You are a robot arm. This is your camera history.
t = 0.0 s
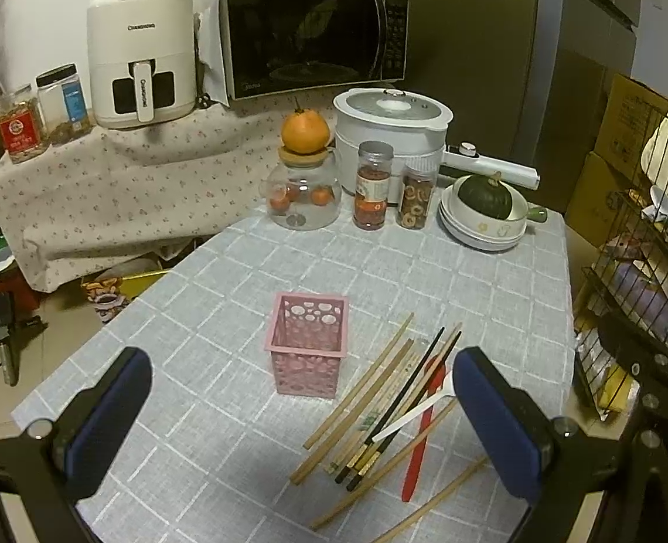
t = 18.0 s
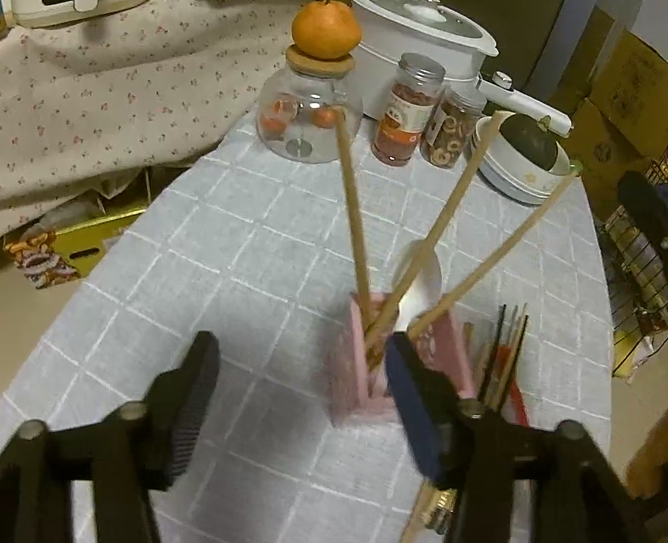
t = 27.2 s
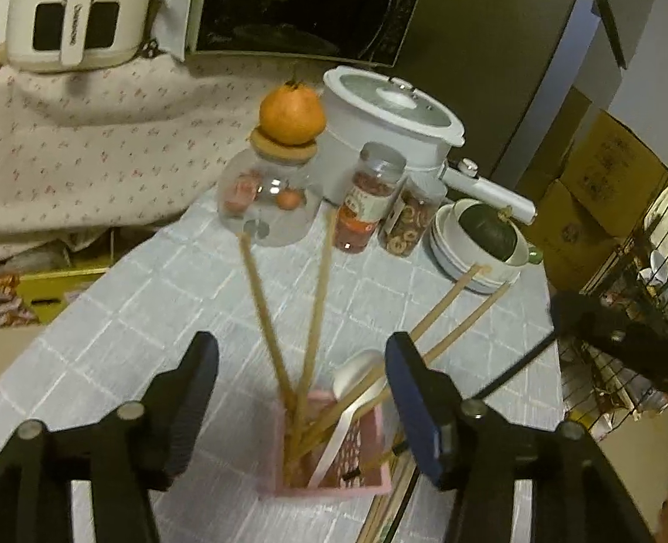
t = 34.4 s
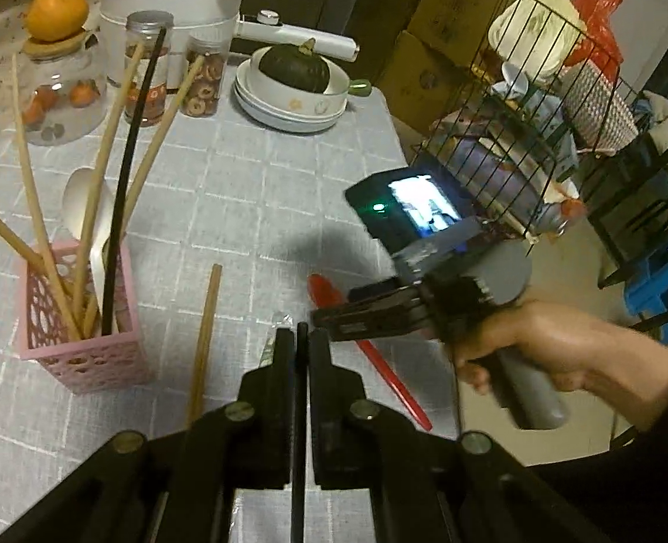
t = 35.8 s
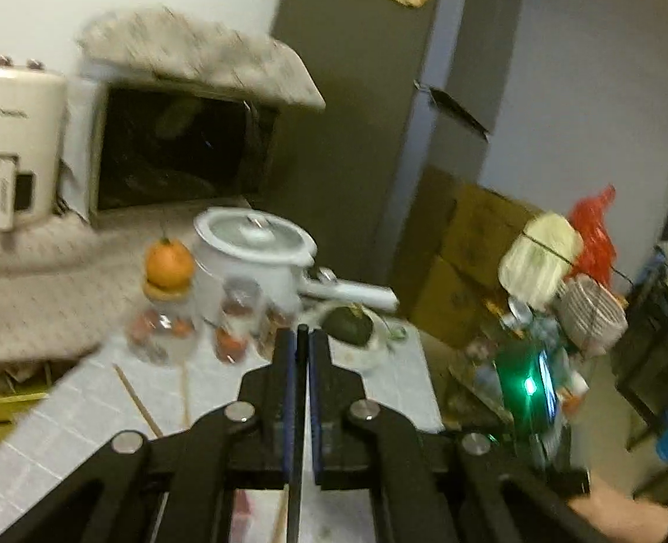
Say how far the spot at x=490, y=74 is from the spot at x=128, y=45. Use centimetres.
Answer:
112.2
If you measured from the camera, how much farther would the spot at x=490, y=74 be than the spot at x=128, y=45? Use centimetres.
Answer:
63.3
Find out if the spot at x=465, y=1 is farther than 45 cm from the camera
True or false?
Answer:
True
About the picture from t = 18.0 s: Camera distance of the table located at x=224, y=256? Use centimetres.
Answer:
34.0
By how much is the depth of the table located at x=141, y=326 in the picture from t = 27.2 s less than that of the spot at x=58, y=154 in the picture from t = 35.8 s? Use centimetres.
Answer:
20.2
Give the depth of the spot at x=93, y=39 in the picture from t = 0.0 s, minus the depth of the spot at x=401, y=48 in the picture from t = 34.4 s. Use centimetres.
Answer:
-54.1
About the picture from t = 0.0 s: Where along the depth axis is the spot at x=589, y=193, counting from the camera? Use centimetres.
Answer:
102.6
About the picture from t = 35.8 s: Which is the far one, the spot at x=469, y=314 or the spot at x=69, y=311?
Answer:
spot at x=469, y=314
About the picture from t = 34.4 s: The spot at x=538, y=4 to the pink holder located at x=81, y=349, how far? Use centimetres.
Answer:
74.9
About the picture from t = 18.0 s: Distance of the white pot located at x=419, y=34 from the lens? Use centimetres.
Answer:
37.7
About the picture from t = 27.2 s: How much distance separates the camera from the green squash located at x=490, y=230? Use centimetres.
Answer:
48.5
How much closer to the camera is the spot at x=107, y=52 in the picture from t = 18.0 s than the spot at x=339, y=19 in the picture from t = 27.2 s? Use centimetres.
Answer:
14.8
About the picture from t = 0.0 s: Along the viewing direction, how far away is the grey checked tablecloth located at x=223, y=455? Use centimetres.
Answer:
33.6
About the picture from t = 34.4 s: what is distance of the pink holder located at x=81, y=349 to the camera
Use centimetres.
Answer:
15.6
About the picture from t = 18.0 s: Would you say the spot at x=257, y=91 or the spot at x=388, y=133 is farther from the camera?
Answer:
spot at x=257, y=91
